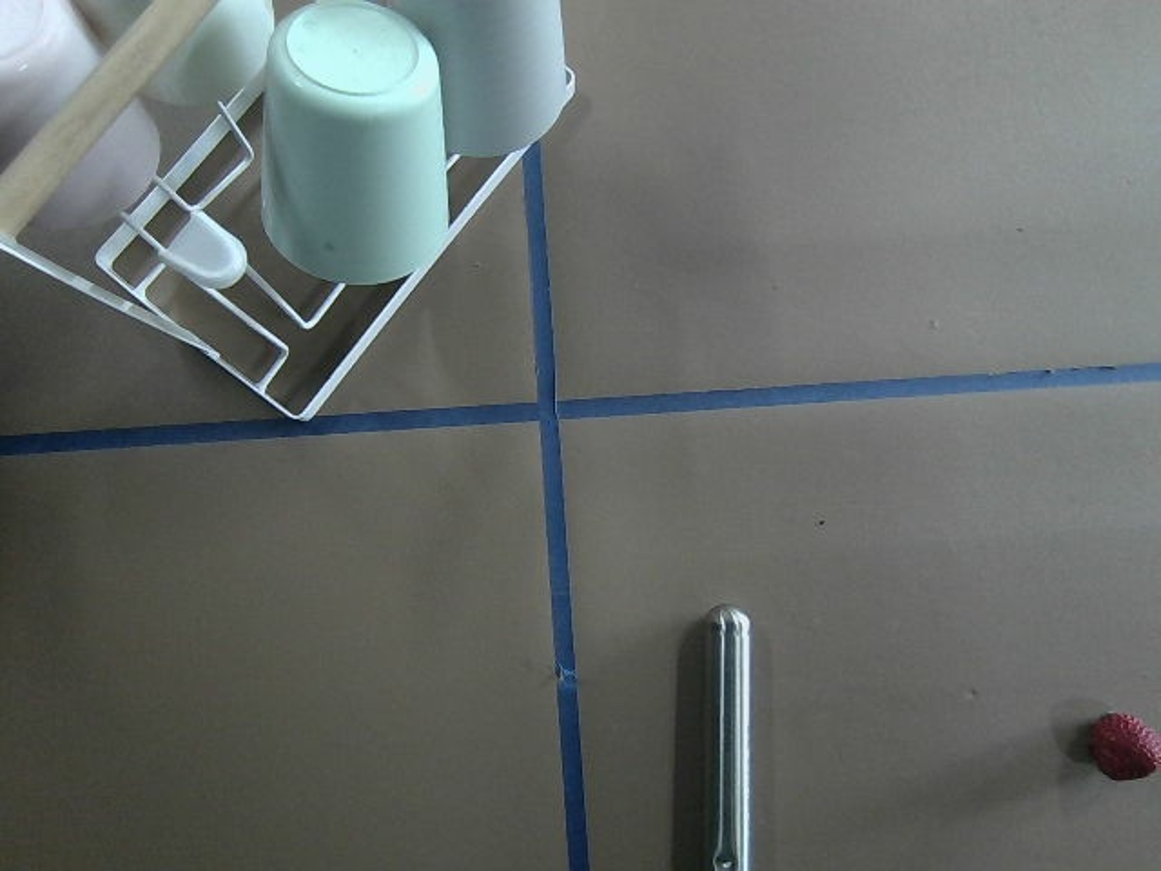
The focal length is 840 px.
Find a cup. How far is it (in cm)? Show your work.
Location: (352, 127)
Edges: (263, 142), (443, 142)
Size in the image = 443 − 263 = 180 px
Actual size ≈ 6.3 cm
Distance from the camera = focal length × actual size / size in the image = 840 × 6.3 / 180 = 29.4 cm
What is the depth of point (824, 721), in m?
0.423
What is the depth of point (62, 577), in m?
0.411
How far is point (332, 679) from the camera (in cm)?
41.3
